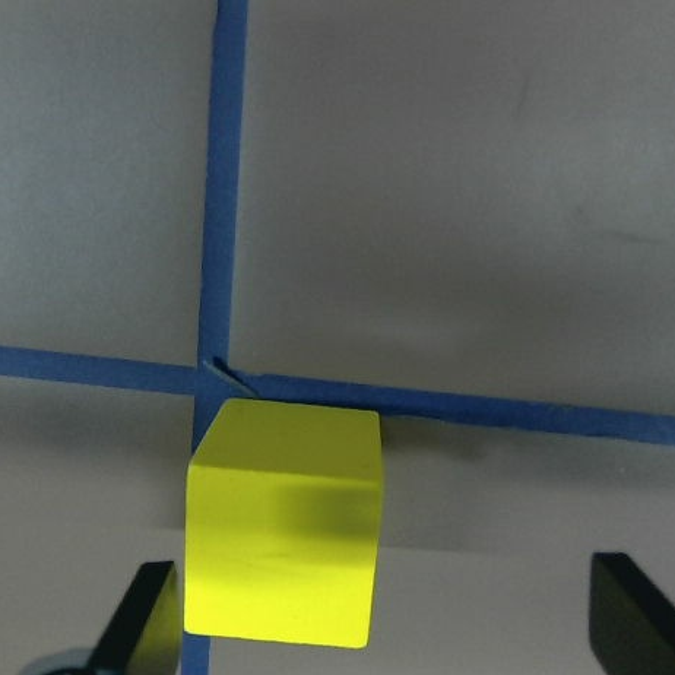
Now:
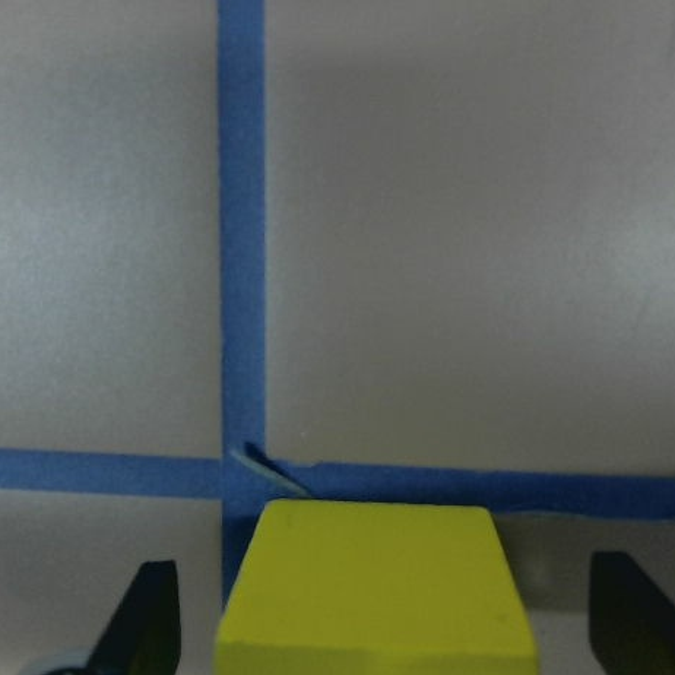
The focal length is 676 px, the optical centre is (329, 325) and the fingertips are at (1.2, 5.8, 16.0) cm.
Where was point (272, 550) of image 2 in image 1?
[228, 424]
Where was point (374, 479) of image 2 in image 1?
[302, 388]
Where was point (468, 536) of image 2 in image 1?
[358, 425]
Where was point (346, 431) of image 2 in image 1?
[286, 353]
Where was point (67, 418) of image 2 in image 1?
[87, 331]
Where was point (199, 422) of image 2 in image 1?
[181, 341]
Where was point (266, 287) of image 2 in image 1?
[235, 249]
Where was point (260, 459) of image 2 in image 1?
[224, 369]
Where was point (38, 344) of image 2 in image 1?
[66, 274]
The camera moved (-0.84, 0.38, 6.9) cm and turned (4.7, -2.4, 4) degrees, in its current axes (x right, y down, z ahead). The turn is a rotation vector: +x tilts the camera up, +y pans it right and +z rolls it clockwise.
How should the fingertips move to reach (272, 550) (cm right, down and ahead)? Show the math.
Match in image 1: (228, 424)
Lens distortion: small
With the camera's turn undone = (228, 424) rotated by (-4.7, 2.4, -4) degrees = (265, 487)
Disparity in y = 487 − 550 = -63 px
Pixels from centre = 487 − 325 = 162 px
Depth = (focal length × move down − pixels from centre × move ahead) ÷ disparity = (676 × 0.38 − 162 × 6.9) ÷ (-63) = (256.88 − 1117.8) ÷ (-63) = -860.92 ÷ (-63) = 13.7 cm
Right of the camera = (x − centre x) × depth ÷ focal length = (272 − 329) × 13.7 ÷ 676 = -1.2 cm
Down from the camera = (y − centre y) × depth ÷ focal length = (550 − 325) × 13.7 ÷ 676 = 4.6 cm
Offset = (right, down, depth) − fingertips = (-1.2, 4.6, 13.7) − (1.2, 5.8, 16.0) = (-2.4, -1.2, -2.3) cm
Between the fingers? maybe
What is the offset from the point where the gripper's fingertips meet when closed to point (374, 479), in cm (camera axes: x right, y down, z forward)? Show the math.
Match in image 1: (302, 388)
Lens distortion: small
With the camera's turn undone = (302, 388) rotated by (-4.7, 2.4, -4) degrees = (337, 445)
Disparity in x = 337 − 374 = -37 px
Pixels from centre = 337 − 329 = 8 px
Depth = (focal length × move right − pixels from centre × move ahead) ÷ disparity = (676 × (-0.84) − 8 × 6.9) ÷ (-37) = (-567.84 − 55.2) ÷ (-37) = -623.04 ÷ (-37) = 16.8 cm
Right of the camera = (x − centre x) × depth ÷ focal length = (374 − 329) × 16.8 ÷ 676 = 1.1 cm
Down from the camera = (y − centre y) × depth ÷ focal length = (479 − 325) × 16.8 ÷ 676 = 3.8 cm
Offset = (right, down, depth) − fingertips = (1.1, 3.8, 16.8) − (1.2, 5.8, 16.0) = (-0.1, -2.0, 0.8) cm
Between the fingers? no
